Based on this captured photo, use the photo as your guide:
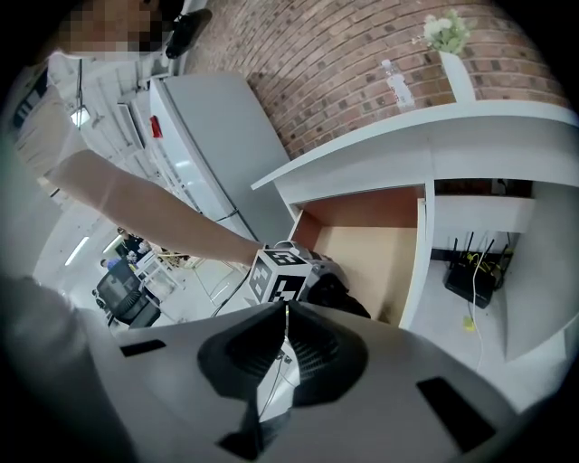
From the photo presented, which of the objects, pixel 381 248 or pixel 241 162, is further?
pixel 241 162

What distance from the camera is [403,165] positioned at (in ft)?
0.455

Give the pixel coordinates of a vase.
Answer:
(449, 57)

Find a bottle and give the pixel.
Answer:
[395,86]

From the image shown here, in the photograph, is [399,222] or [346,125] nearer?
[399,222]

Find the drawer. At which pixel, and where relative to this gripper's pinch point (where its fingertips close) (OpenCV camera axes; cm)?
(366, 249), offset (19.2, -1.6, 18.9)

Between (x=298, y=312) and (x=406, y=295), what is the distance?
0.788 ft

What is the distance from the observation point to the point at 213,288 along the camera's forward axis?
154.7 cm

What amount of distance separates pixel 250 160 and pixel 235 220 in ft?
1.044

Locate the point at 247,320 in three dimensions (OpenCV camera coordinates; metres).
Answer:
(-0.024, 0.051, 0.071)

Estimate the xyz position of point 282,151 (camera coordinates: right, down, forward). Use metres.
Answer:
(-0.035, -0.509, 0.774)

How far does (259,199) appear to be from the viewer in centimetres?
68.3

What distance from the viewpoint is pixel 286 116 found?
0.681 metres

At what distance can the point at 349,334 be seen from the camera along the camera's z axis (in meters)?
0.056

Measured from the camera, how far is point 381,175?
0.554ft

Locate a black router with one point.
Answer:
(470, 276)

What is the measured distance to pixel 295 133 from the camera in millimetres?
731

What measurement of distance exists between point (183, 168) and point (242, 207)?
429 mm

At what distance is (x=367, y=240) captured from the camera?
30.4 cm

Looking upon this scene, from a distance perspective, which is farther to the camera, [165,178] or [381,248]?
[165,178]

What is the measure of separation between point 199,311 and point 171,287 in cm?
105.9
